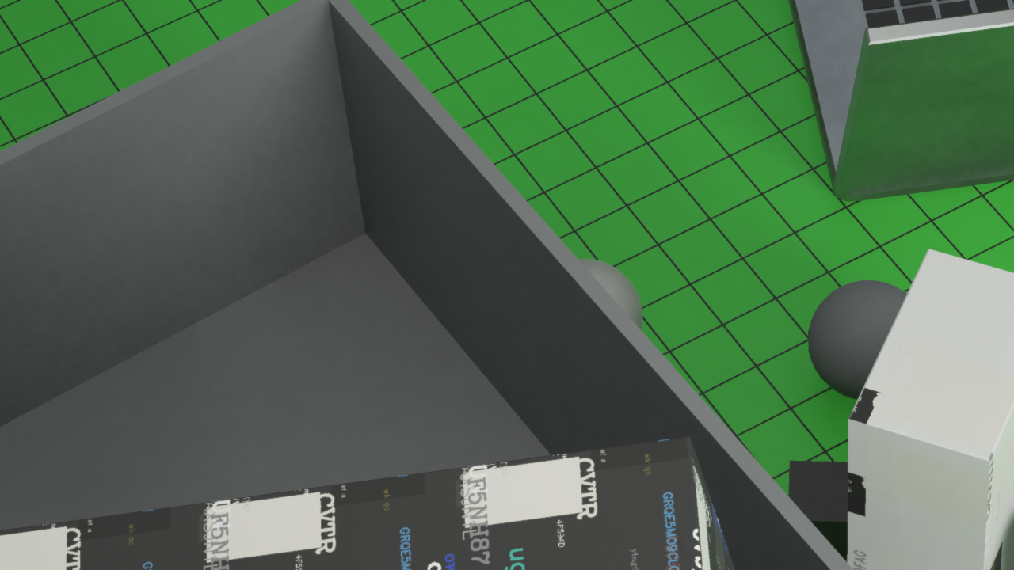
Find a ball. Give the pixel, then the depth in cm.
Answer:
(852, 332), 159.1 cm

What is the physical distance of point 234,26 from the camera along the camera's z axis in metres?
1.817

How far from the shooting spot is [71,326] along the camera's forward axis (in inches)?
64.38

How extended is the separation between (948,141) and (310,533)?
0.512 meters

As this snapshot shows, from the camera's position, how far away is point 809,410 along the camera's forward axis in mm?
1629

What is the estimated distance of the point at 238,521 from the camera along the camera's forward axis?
1255 mm

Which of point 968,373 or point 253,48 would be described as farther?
point 253,48

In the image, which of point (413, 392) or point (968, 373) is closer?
point (968, 373)

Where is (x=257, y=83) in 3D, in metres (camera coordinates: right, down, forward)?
(-0.116, -0.094, 1.597)

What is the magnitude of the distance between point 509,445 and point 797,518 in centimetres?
26.9

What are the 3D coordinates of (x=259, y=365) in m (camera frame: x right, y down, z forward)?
(-0.120, 0.039, 1.666)

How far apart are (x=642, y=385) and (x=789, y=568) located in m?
0.107

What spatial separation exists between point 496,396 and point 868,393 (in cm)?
27.3

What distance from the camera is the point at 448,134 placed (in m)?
1.528

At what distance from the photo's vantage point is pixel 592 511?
122.8 centimetres

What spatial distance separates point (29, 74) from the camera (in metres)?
1.805

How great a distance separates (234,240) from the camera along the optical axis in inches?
65.42
